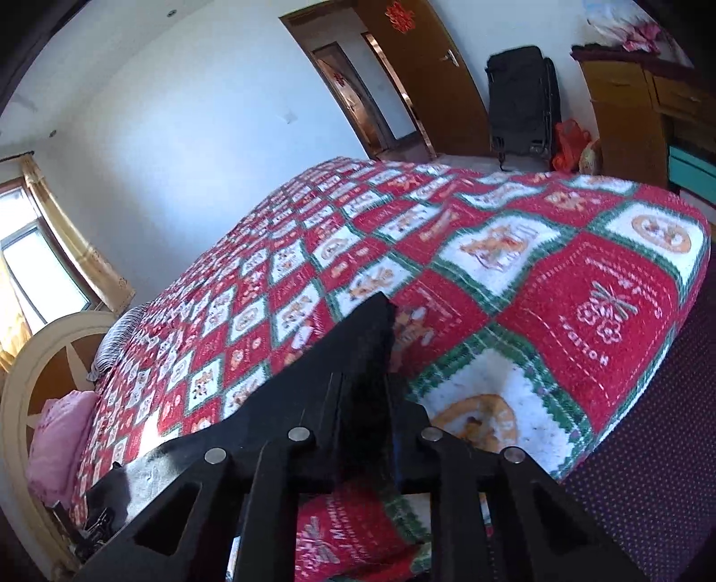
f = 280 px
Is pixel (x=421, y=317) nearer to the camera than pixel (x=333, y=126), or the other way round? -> pixel (x=421, y=317)
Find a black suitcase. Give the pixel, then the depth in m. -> (x=522, y=99), 1.1 metres
